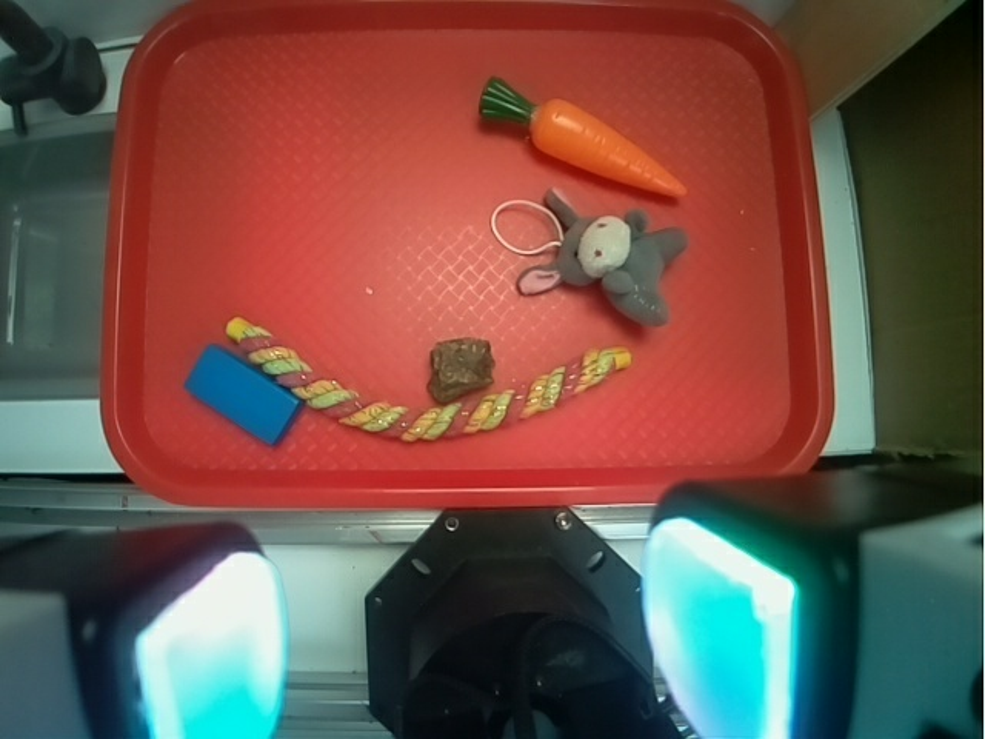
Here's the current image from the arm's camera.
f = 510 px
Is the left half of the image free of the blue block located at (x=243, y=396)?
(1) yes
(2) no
(2) no
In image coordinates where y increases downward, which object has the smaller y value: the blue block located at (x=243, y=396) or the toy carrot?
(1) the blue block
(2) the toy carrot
(2) the toy carrot
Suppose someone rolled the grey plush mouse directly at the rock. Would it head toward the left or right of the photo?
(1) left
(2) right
(1) left
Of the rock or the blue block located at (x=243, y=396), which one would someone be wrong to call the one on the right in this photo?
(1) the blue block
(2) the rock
(1) the blue block
